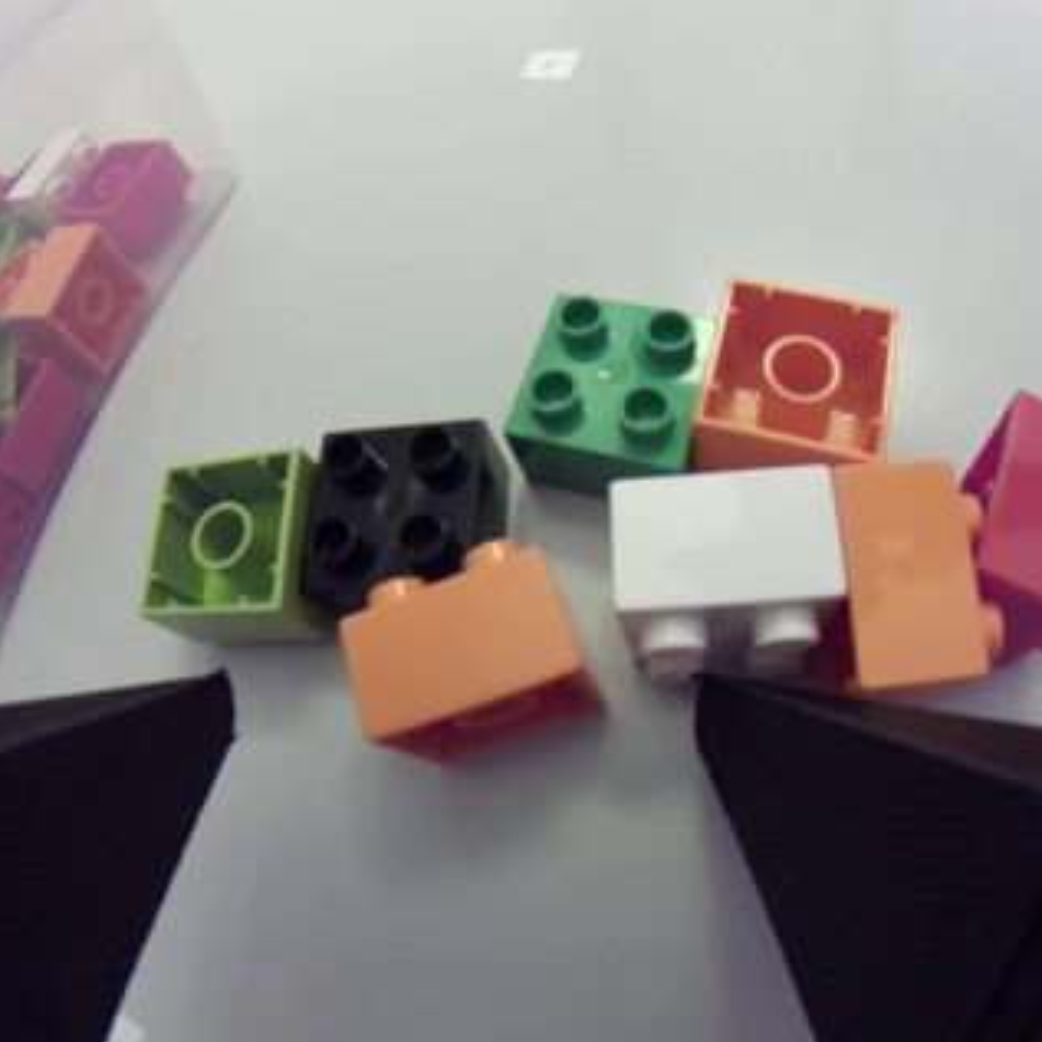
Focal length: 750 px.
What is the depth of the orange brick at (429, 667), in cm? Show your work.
True size ≈ 3.2 cm
Endpoints: (354, 696), (566, 615)
Size in the image = √((566 - 354)² + (696 - 615)²) = 227 px
Distance from the camera = focal length × true size / size in the image = 750 × 3.2 / 227 = 10.6 cm
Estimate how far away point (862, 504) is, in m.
0.091
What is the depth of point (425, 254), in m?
0.177
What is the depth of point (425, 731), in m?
0.108
